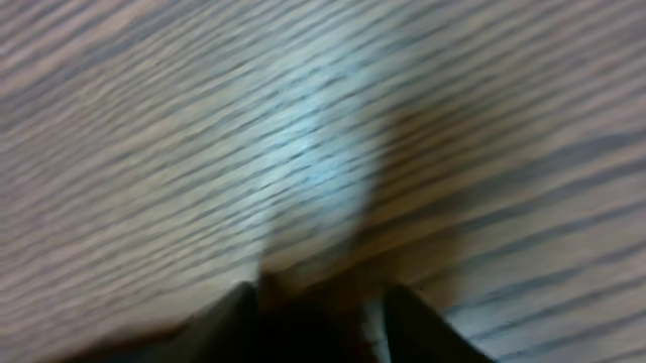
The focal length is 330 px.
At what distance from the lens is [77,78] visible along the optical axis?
104mm

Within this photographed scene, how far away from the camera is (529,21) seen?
8.2cm

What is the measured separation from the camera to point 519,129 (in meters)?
0.09

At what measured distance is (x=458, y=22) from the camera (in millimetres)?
85

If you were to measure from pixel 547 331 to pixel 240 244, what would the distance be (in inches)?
3.64

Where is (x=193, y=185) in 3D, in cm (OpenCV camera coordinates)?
(-4.0, 0.2, 10.3)

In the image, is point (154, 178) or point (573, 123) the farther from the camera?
point (154, 178)

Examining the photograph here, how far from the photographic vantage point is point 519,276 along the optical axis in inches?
3.57

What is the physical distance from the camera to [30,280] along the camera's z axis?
0.387ft

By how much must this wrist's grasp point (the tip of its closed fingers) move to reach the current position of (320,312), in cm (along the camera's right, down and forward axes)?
(0.0, 0.6, 0.7)

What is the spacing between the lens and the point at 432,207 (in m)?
0.09

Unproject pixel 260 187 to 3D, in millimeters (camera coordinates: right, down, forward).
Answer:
(-18, 2, 99)

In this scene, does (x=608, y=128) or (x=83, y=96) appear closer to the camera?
(x=608, y=128)

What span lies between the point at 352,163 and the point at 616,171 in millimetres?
68

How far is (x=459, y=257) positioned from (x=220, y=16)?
0.10m

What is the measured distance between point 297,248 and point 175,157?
0.156 feet

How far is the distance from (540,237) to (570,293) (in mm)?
18

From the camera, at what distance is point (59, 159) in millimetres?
109

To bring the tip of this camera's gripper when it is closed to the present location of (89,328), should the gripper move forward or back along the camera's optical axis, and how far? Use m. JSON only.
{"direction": "forward", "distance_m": 0.022}

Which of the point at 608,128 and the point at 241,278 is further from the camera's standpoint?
the point at 241,278

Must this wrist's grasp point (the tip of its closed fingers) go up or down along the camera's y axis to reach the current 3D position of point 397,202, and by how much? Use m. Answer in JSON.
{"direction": "up", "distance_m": 0.029}

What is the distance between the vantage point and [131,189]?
10.6cm

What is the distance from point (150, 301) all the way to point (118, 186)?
0.134 feet

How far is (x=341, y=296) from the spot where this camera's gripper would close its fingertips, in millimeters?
8

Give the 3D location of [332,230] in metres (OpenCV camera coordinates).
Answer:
(0.004, 0.015, 0.097)
